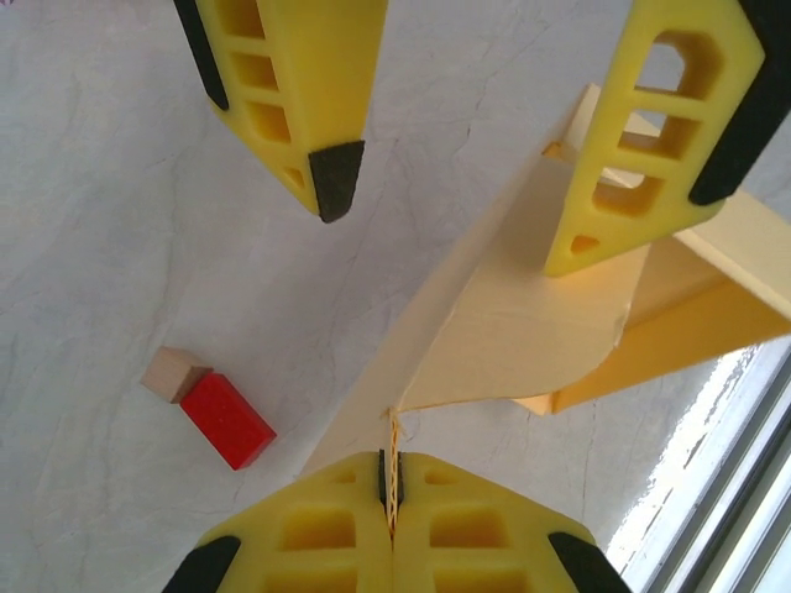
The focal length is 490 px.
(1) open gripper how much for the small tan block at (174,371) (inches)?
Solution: 1.3in wide.
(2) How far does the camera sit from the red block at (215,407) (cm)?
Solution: It's 33.4cm away.
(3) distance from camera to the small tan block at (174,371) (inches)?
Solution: Roughly 13.1in from the viewpoint.
